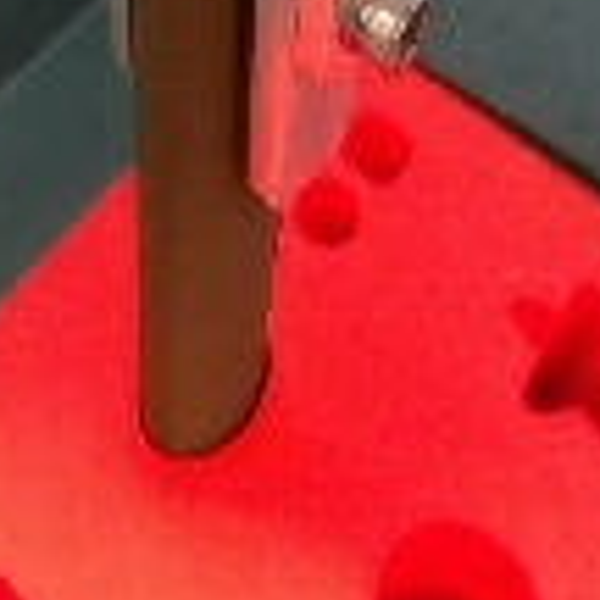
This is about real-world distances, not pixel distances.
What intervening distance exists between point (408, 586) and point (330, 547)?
0.092 feet

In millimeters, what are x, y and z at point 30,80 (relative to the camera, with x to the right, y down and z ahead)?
(-102, -62, 316)

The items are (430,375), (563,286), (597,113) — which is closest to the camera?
(430,375)

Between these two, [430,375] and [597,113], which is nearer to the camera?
[430,375]

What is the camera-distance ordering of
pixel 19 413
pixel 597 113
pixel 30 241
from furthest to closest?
pixel 597 113, pixel 30 241, pixel 19 413

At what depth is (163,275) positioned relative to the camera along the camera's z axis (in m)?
0.15

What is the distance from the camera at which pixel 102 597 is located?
0.18m

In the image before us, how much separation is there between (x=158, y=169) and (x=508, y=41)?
22.4 centimetres

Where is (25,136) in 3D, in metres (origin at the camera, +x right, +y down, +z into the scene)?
(-0.099, -0.044, 0.302)

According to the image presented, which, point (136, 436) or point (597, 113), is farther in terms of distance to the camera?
point (597, 113)

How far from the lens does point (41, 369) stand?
0.658 feet

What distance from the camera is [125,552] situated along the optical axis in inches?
7.18

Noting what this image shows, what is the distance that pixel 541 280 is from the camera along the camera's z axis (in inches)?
9.31

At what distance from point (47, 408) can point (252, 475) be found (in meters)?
0.05

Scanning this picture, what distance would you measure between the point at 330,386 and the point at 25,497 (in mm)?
74

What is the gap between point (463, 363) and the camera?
220mm

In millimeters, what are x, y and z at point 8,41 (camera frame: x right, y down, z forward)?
(-108, -72, 308)

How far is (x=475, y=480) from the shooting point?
20.5 centimetres

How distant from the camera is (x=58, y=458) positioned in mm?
190

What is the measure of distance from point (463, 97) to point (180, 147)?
22.5cm

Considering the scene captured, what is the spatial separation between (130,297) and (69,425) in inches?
1.24

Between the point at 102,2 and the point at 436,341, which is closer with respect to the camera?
the point at 436,341

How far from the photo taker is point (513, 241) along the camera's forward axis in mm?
242
